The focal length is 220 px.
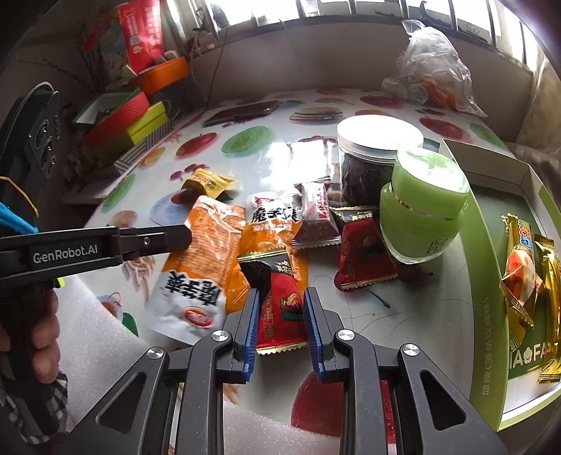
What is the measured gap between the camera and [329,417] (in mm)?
84

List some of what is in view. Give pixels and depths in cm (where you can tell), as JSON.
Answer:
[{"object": "small red packet", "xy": [281, 301], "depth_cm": 11.0}, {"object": "open green box", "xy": [487, 280]}, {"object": "orange pouch", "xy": [207, 242], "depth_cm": 15.2}, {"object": "white lid", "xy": [379, 140], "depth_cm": 12.7}, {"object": "green jar", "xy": [421, 207], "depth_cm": 9.5}]

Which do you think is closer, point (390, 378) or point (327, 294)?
point (390, 378)

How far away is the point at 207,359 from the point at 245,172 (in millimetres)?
217

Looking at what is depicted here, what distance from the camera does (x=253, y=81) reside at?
0.51 meters

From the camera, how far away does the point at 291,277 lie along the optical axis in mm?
119

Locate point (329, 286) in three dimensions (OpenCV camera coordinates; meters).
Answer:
(0.033, 0.031, 0.136)

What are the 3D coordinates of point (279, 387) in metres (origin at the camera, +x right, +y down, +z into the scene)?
(0.000, 0.085, 0.101)

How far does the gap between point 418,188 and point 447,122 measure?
340 mm

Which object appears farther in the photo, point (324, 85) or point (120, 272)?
point (324, 85)

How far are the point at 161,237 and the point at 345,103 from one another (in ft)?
1.34

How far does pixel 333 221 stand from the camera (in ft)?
0.49

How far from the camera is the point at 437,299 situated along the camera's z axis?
4.27 inches

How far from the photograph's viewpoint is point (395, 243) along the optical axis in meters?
0.12

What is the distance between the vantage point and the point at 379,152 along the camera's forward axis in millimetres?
123

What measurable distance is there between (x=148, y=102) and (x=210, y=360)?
66.6 cm

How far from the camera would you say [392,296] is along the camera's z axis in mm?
120

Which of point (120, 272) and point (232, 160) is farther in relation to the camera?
point (232, 160)
